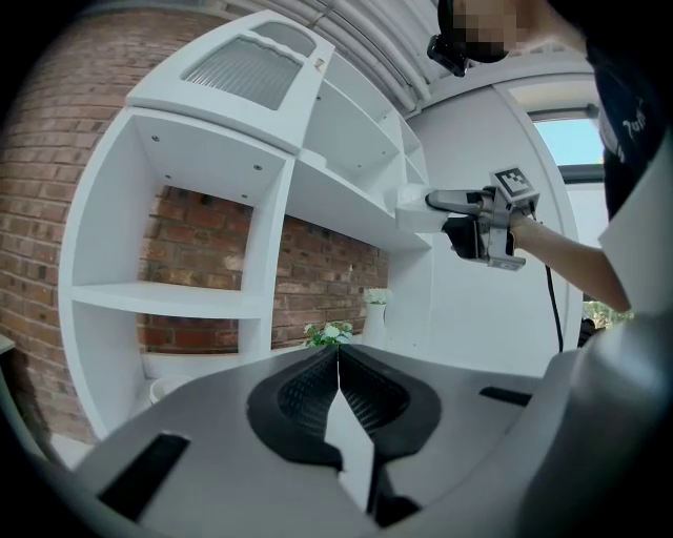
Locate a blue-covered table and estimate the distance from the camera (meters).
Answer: I can't find the blue-covered table in this picture.
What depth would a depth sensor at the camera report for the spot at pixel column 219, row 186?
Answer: 0.277 meters
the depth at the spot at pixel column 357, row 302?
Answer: 0.791 meters
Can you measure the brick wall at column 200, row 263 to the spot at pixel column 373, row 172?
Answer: 0.701 meters
